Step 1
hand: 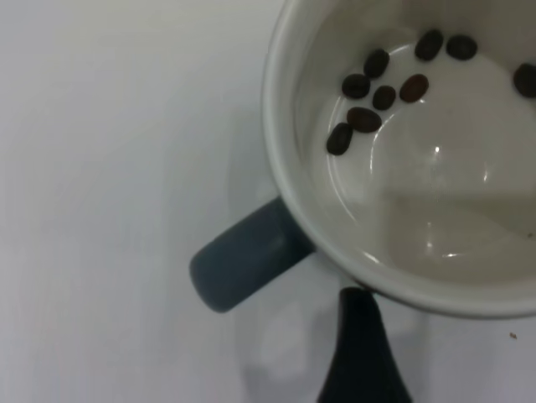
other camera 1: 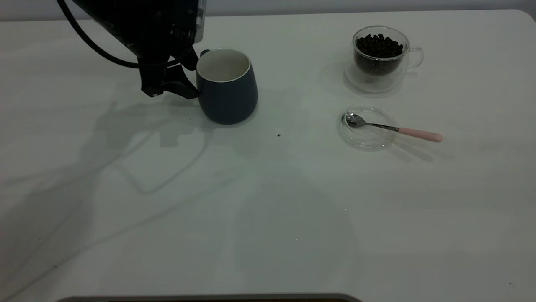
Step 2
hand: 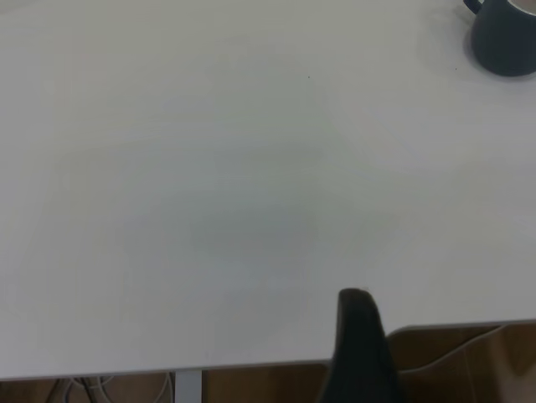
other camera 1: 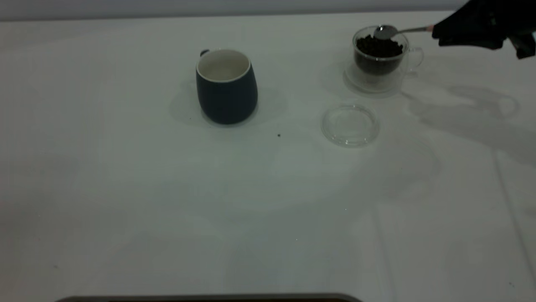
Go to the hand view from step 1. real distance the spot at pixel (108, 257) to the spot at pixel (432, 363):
5.3 inches.
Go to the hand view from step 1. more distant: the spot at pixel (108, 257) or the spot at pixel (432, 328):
The spot at pixel (108, 257).
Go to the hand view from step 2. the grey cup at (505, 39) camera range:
20.9 inches.
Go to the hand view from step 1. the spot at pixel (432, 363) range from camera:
7.3 inches.
